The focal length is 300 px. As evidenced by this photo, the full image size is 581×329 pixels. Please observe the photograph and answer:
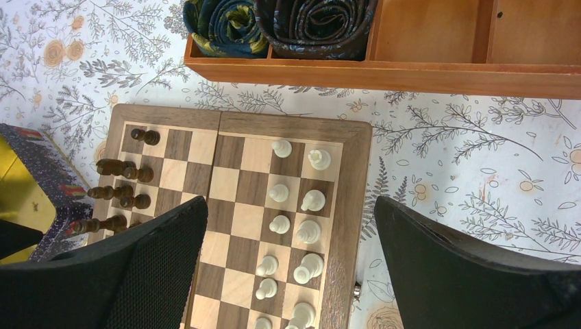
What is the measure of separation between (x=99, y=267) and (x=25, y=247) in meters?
0.372

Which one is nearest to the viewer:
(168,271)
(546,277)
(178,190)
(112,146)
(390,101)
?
(546,277)

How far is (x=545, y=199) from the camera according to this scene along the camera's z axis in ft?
0.746

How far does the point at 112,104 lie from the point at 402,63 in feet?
1.113

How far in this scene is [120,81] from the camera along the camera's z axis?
366 mm

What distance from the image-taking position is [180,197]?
29.4 cm

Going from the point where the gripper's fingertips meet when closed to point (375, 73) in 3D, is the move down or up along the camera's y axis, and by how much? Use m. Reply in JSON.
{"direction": "up", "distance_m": 0.094}

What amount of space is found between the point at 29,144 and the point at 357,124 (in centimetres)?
37.4

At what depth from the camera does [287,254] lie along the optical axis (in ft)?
0.844

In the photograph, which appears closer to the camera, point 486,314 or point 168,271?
point 486,314

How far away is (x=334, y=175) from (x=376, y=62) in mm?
96

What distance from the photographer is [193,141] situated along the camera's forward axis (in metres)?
0.295

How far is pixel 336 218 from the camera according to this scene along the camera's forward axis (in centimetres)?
24.8

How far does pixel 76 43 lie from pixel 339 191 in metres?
0.407

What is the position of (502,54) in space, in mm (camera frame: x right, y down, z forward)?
(173, -94, 242)

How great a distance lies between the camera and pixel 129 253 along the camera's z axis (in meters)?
0.080

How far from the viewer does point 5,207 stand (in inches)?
15.76

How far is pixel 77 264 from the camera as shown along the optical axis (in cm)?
6.2

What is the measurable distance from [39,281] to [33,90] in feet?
1.637

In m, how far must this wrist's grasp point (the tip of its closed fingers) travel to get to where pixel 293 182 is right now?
0.112

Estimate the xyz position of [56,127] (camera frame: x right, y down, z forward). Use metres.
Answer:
(-0.316, -0.053, 0.391)

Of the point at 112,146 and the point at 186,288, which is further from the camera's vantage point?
the point at 112,146

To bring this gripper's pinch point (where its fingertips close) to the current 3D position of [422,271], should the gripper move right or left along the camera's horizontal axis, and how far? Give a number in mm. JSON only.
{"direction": "right", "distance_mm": 43}

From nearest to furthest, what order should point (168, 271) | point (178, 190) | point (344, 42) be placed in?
point (168, 271), point (344, 42), point (178, 190)

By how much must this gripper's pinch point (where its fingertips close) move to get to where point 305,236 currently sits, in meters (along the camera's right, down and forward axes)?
(0.010, 0.033, 0.072)

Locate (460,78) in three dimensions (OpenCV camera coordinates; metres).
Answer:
(0.126, -0.068, 0.222)

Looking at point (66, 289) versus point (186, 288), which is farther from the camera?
point (186, 288)
